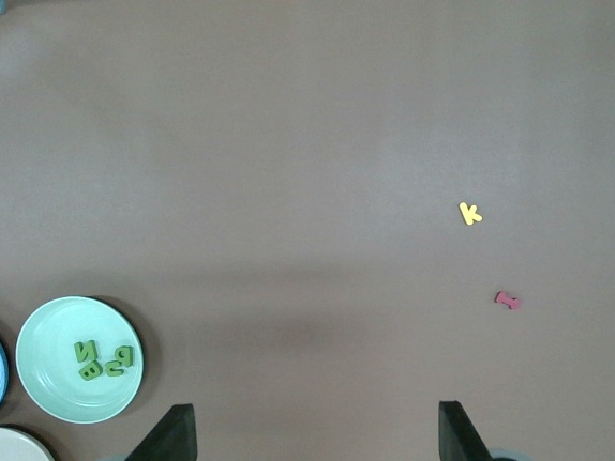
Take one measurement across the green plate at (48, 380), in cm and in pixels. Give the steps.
Physical size: about 19.7 cm
Opposite edges: (79, 296), (79, 423)
Size in the image = 423 - 296 = 127 px
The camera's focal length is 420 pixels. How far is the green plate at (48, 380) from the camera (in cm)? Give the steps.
Depth = focal length * physical size / size in the image = 420 * 19.7 / 127 = 65.1 cm
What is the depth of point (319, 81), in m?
0.586
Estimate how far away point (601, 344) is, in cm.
59.7
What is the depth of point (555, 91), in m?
0.567
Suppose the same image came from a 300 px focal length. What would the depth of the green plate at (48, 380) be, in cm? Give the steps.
Depth = focal length * physical size / size in the image = 300 * 19.7 / 127 = 46.5 cm
